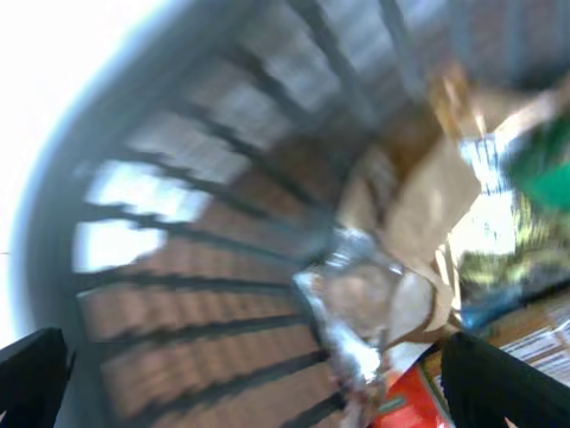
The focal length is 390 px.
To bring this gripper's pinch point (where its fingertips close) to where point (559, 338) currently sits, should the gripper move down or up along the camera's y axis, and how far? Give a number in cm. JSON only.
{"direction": "down", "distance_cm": 3.9}

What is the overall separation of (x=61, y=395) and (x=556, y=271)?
28.0cm

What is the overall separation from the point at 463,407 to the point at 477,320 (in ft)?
0.66

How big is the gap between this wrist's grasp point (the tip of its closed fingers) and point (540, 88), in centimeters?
28.0

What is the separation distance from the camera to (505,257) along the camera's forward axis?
264mm

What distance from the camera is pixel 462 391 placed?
8.9cm

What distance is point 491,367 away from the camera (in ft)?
0.26

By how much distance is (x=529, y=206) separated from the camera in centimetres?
26.0

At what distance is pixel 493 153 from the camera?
0.27m

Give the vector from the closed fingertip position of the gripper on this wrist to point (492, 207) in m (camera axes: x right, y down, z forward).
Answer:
(0.146, -0.038, 0.173)

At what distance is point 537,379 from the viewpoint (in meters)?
0.07

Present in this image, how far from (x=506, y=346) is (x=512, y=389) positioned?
0.678ft

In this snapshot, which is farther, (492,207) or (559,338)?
(492,207)

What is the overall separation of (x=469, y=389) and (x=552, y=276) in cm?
21.3

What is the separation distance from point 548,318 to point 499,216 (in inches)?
2.63

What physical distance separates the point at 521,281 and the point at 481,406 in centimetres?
21.1

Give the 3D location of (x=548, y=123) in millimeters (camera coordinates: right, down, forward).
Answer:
(170, -59, 262)

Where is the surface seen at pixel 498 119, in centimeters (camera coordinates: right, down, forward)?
(14.5, -6.5, 27.5)

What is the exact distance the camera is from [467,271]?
27.0 centimetres

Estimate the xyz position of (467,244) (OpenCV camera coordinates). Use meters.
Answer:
(0.123, 0.021, 0.272)

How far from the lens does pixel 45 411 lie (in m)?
0.08

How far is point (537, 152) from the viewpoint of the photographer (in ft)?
0.84
